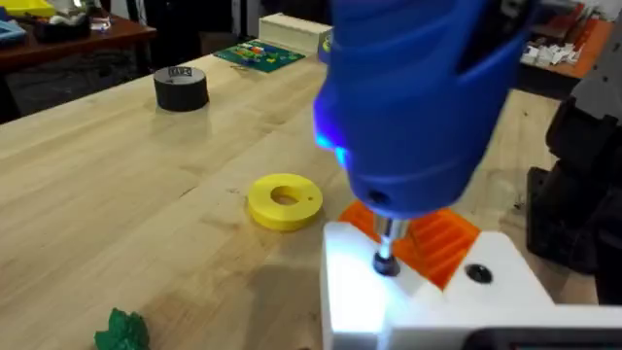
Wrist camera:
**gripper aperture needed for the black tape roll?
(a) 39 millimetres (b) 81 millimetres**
b

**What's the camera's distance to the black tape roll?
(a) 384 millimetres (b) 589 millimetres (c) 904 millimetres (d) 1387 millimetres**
b

